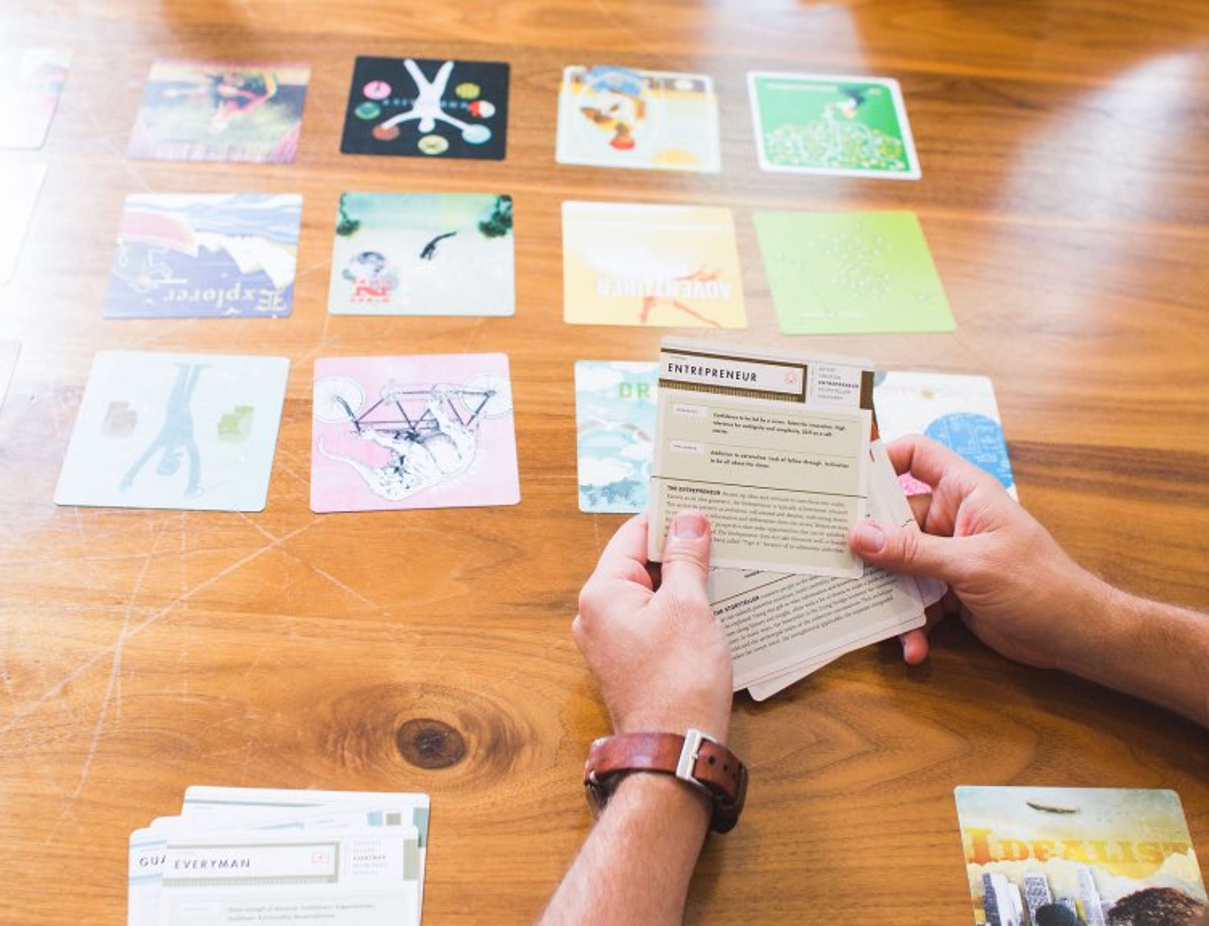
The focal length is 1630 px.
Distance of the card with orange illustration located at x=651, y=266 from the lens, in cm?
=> 93.4 centimetres
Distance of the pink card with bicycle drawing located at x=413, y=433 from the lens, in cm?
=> 85.8 centimetres
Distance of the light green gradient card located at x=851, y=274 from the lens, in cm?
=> 94.1 centimetres
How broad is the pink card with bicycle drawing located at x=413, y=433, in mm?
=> 105 millimetres
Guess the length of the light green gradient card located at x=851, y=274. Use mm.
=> 111 millimetres
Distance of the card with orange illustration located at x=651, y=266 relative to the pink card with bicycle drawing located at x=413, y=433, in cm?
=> 17.7 centimetres
